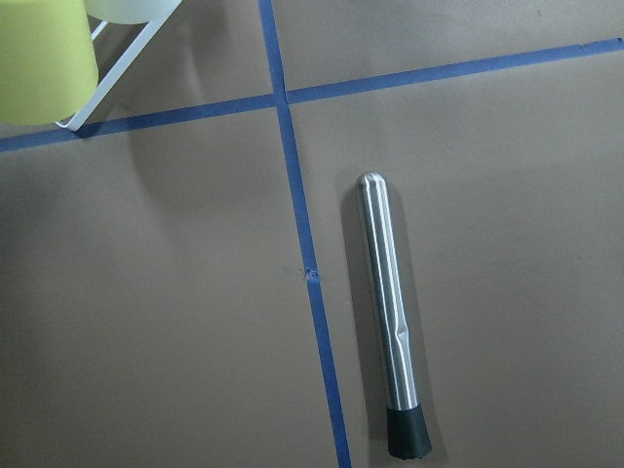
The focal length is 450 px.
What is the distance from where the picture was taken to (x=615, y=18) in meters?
0.349

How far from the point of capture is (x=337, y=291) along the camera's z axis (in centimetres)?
34.6

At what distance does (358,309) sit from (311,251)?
0.189 feet

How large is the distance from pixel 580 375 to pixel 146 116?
38.9cm

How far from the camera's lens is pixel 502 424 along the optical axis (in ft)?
1.159

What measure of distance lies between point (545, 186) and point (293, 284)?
0.683 feet

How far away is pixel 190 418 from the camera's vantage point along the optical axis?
13.54 inches

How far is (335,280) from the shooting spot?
13.63 inches

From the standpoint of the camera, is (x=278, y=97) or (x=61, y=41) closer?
(x=61, y=41)

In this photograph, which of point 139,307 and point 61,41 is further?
point 139,307

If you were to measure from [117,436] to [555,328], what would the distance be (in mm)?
346

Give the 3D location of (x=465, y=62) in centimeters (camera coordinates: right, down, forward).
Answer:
(11.7, -13.3, 34.6)

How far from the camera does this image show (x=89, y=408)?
0.341m

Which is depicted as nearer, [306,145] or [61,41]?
[61,41]

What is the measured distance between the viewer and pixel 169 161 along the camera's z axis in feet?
1.112

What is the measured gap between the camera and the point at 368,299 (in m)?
0.348

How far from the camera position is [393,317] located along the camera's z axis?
33.3 cm

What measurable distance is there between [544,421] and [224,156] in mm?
322

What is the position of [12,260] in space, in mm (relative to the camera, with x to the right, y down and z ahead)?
(-223, 18, 336)

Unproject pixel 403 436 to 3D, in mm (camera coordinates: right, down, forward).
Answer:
(67, 147, 333)

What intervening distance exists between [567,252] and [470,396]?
135 mm
